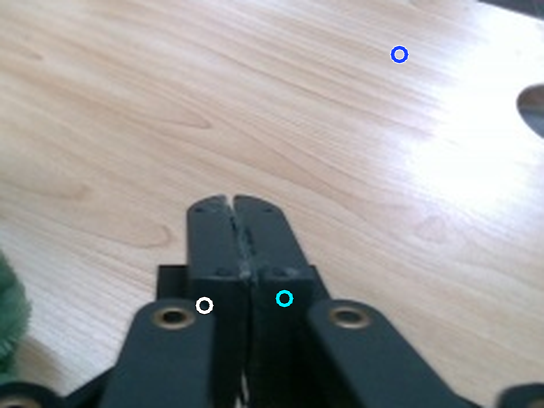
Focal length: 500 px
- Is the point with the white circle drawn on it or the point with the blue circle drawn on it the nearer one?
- the point with the white circle drawn on it
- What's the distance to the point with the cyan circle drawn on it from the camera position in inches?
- About 3 inches.
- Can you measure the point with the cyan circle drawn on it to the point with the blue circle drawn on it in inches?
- Somewhere around 9 inches.
